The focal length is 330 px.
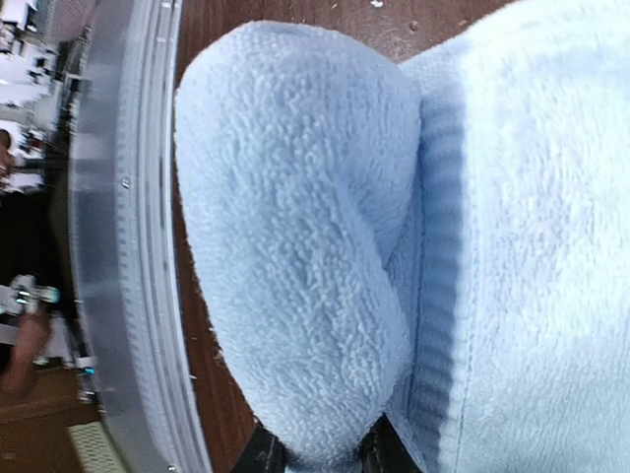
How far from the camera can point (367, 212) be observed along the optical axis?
0.062m

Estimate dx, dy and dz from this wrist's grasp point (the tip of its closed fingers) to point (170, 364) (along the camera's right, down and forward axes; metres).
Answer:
(-0.115, 0.044, 0.132)

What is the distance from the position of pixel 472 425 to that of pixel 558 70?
8.6 cm

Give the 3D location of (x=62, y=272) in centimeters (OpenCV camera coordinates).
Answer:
(-68.3, 10.0, 69.9)

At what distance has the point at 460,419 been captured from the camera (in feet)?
0.239

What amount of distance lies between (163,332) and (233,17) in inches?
8.51

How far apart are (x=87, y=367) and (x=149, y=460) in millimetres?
353

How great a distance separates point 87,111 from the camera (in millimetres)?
424

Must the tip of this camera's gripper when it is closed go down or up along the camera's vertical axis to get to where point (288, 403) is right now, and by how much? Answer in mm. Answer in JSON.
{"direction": "up", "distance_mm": 21}

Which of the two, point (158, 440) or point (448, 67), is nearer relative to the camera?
point (448, 67)

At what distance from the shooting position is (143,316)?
0.244 m

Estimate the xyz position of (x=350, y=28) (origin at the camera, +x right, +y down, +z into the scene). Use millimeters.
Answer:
(11, -73, 103)

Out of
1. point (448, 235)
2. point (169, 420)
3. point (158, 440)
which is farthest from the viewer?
point (158, 440)

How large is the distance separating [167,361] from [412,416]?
20.6cm

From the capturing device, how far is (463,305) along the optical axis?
0.073 meters

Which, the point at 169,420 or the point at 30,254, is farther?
the point at 30,254

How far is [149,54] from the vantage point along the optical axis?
0.755ft

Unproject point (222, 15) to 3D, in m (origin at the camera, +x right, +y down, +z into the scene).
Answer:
(-0.055, -0.125, 0.157)

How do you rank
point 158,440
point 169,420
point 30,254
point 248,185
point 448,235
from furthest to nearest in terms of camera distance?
point 30,254
point 158,440
point 169,420
point 448,235
point 248,185

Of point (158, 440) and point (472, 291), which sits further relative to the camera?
point (158, 440)

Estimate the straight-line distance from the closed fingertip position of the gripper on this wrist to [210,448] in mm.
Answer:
170

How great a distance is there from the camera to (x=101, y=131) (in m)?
0.335

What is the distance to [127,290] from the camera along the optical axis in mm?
272

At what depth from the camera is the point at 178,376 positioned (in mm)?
217

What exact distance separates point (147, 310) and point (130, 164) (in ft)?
0.400

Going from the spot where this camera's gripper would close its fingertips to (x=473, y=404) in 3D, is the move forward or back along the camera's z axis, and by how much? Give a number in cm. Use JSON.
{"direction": "back", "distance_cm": 2.2}

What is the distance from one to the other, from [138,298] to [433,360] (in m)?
0.251
